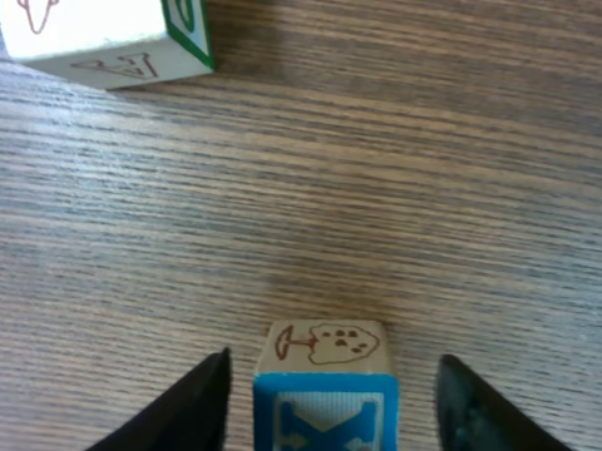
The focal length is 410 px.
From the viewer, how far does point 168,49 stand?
83 mm

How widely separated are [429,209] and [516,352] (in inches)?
1.88

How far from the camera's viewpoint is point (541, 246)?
0.345 feet

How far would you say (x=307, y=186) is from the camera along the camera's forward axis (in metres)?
0.11

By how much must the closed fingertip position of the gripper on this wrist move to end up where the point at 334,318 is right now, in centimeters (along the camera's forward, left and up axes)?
(1.7, -0.2, 0.9)

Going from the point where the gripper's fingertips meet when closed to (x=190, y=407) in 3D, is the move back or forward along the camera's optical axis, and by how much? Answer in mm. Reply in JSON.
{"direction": "back", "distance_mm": 24}

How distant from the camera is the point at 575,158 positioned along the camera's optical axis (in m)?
0.10

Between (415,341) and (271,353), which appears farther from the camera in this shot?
(415,341)

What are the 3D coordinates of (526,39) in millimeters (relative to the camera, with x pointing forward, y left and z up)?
(99, -58, 48)

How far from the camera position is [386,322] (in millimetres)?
111

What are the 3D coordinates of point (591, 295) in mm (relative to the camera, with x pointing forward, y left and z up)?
(106, -80, -19)

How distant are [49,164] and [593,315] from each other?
15.4cm

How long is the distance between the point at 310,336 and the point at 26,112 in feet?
0.31

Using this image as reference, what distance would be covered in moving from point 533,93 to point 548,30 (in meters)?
0.02

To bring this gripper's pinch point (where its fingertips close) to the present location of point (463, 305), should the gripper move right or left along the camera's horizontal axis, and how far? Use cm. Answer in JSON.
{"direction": "right", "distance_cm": 3.7}

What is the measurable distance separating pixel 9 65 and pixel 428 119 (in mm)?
109

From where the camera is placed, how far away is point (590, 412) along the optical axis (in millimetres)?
110

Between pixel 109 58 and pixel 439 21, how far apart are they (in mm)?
77

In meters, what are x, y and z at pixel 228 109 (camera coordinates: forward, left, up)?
(0.107, 0.018, 0.030)

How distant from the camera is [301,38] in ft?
0.34

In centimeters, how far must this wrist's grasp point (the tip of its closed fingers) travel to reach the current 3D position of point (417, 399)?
3.5

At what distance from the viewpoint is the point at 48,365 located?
12.0 cm

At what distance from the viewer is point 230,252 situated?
11.2 centimetres
